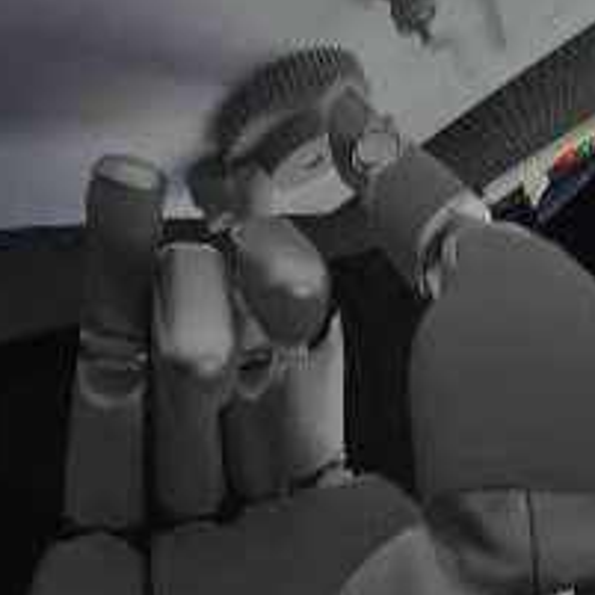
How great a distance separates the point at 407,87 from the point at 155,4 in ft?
0.423

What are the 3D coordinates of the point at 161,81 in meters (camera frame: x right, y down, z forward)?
(-0.039, -0.047, 0.102)

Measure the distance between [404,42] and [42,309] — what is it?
22.0 centimetres

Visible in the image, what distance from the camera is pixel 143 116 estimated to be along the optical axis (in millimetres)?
112

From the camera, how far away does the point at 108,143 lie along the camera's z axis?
11.4 cm

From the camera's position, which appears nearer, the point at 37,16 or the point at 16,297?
the point at 37,16

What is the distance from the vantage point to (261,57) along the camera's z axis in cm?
11.2

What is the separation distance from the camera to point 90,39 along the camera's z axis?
78 millimetres

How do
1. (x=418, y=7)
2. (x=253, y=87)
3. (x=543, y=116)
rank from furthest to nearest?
(x=543, y=116), (x=253, y=87), (x=418, y=7)

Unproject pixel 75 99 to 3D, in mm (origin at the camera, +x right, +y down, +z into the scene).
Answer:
(-60, -40, 91)

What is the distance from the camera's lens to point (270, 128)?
0.127 metres

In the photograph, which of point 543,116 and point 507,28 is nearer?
point 507,28

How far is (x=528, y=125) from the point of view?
1.178 ft

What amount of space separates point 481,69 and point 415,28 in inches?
4.51

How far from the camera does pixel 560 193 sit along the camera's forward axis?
57.70 inches

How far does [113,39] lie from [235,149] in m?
0.054

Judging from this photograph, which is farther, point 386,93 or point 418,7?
point 386,93

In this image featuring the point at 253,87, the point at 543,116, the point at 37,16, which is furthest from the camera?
the point at 543,116

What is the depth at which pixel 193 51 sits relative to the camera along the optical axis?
0.319 ft

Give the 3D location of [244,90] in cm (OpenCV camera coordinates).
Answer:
(-1.8, -5.4, 12.3)

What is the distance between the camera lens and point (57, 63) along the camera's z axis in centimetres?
7.8

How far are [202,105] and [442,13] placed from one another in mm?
91

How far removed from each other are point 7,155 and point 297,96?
3.47 inches
